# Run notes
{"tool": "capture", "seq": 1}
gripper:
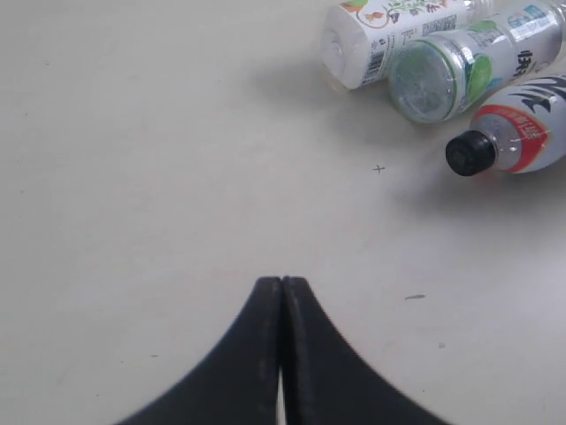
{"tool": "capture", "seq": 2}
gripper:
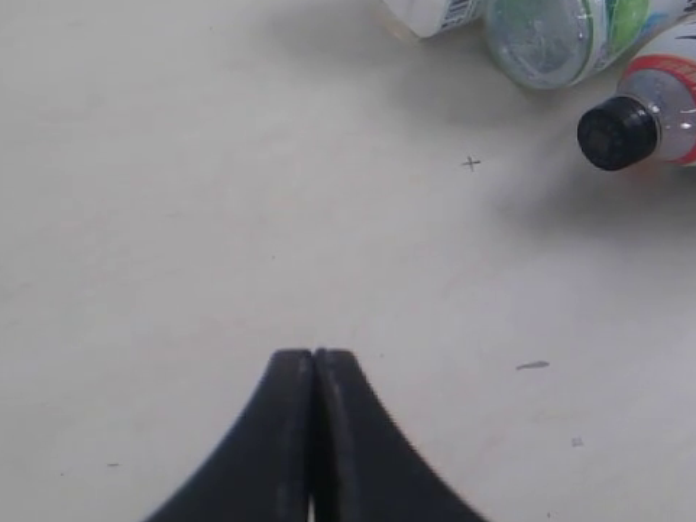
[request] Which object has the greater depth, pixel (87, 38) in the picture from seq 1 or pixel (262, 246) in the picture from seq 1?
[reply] Pixel (87, 38) in the picture from seq 1
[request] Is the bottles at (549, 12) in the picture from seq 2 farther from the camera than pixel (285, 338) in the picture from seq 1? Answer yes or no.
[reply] Yes
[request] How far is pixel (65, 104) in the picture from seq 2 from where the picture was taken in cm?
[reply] 34.0 cm
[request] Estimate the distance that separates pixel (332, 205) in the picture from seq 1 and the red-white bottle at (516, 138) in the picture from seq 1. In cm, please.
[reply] 13.4 cm
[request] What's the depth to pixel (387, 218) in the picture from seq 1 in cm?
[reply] 31.6 cm
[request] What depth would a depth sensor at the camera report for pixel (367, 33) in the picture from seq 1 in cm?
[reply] 34.5 cm
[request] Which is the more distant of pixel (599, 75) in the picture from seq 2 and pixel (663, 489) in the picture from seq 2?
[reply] Pixel (599, 75) in the picture from seq 2
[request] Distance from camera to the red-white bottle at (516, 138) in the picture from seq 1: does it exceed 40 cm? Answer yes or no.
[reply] No
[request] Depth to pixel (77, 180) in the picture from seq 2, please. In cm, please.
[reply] 31.6 cm
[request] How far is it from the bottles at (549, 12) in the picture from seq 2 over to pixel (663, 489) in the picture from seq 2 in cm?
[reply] 21.5 cm
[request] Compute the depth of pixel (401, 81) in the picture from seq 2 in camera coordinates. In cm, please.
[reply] 37.5 cm
